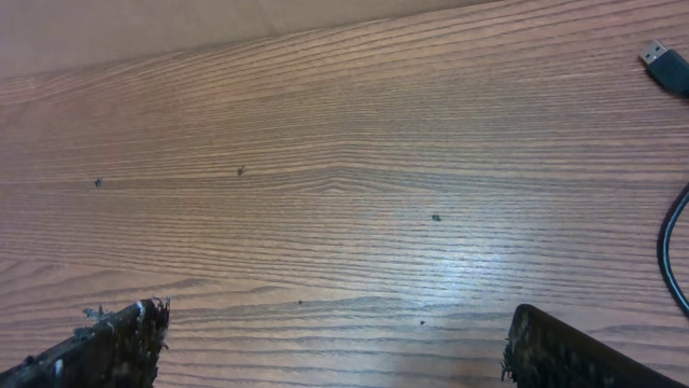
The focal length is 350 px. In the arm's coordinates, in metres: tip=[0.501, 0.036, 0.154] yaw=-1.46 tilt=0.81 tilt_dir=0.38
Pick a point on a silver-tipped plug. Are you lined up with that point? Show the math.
Silver-tipped plug: pixel (665, 65)
Going straight down, the gripper lands at: (407, 320)
Error right in the picture ~ 0.187 m
Error up in the picture ~ 0.165 m
Picture right, in the arm's axes = (cos(yaw), sin(yaw)) = (cos(-1.46), sin(-1.46)) = (0.111, -0.994)
Picture up, in the arm's axes = (-sin(yaw), cos(yaw)) = (0.994, 0.111)
Move = error right * picture right + error up * picture up = 0.187 * (0.111, -0.994) + 0.165 * (0.994, 0.111) = (0.185, -0.168) m
New position = tip + move = (0.501, 0.036) + (0.185, -0.168) = (0.686, -0.132) m
Distance to move = sqrt(0.185**2 + (-0.168)**2) = 0.250 m
Lined up (within 0.02 m)? 0.250 >= 0.02, so no
